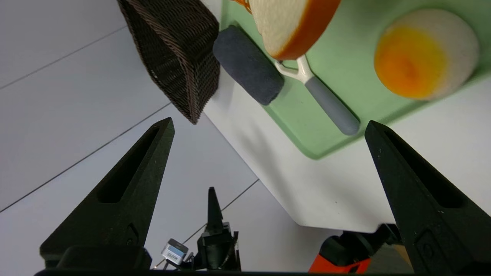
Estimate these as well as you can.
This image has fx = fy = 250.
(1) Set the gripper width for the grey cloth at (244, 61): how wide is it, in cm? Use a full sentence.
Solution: From the image, the width of the grey cloth at (244, 61) is estimated at 5.7 cm.
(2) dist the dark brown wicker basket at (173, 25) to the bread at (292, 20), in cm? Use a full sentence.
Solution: Measured in 3D, the distance from the dark brown wicker basket at (173, 25) to the bread at (292, 20) is 28.7 cm.
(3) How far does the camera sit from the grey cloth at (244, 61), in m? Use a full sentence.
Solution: In this image, the depth of the grey cloth at (244, 61) is roughly 0.358 m.
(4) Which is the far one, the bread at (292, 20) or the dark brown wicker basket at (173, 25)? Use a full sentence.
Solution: Of the bread at (292, 20) and the dark brown wicker basket at (173, 25), the one sitting further away is the dark brown wicker basket.
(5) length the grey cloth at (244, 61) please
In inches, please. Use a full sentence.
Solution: From one end to the other, the grey cloth at (244, 61) is roughly 5.0 in.
